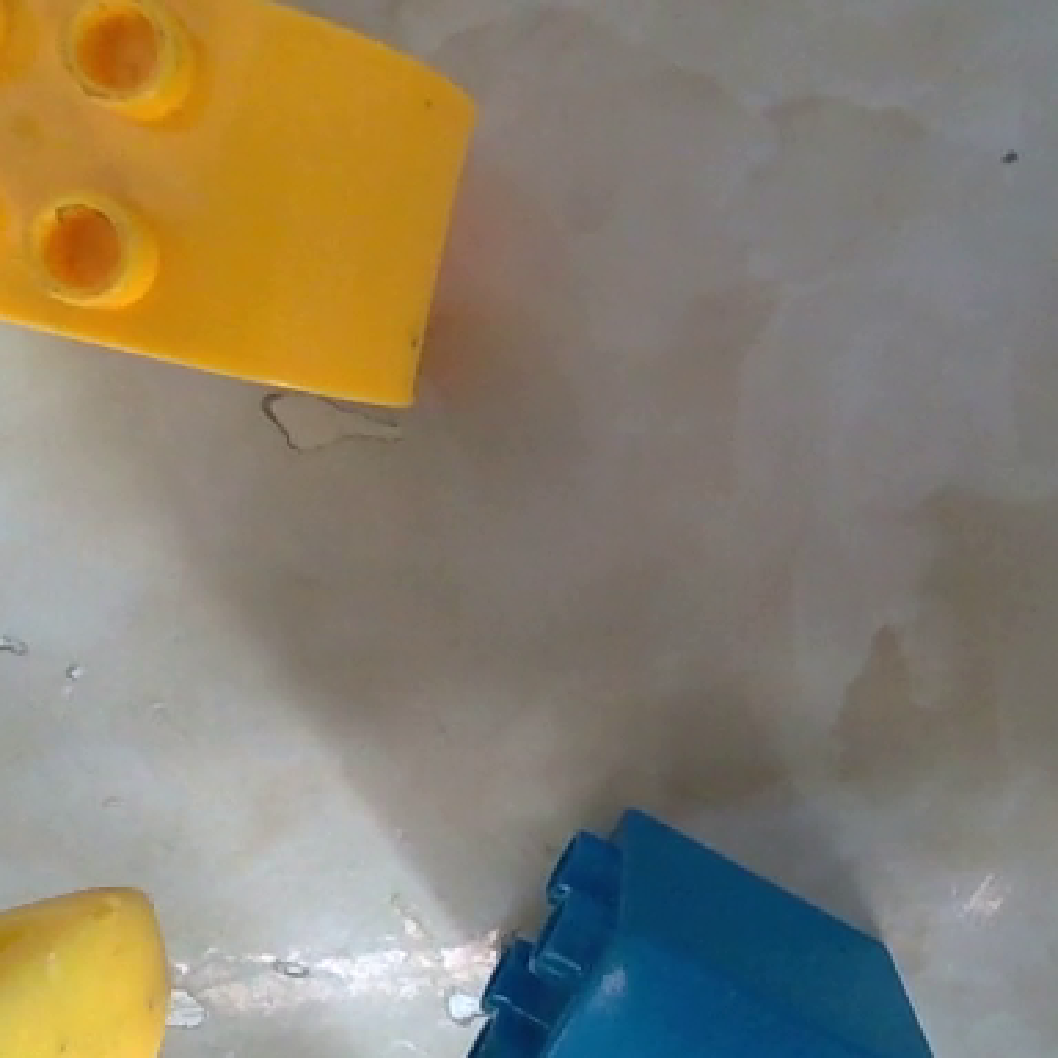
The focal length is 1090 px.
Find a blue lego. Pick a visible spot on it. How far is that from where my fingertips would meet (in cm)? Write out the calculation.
Where the fingertips would meet: pixel (658, 944), depth ≈ 9.3 cm
Blue lego: pixel (695, 1031), depth ≈ 10.7 cm
Ahead = object depth - fingertip depth = 10.7 - 9.3 = 1.4 cm
Right of the fingertips ≈ 0.4 cm
Down from the fingertips ≈ 1.4 cm
Straight-line distance = sqrt(ahead^2 + right^2 + down^2) = sqrt(1.4^2 + 0.4^2 + 1.4^2) = 2.0 cm
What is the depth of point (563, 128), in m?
0.127
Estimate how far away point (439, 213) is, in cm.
10.8
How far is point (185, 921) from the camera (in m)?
0.139
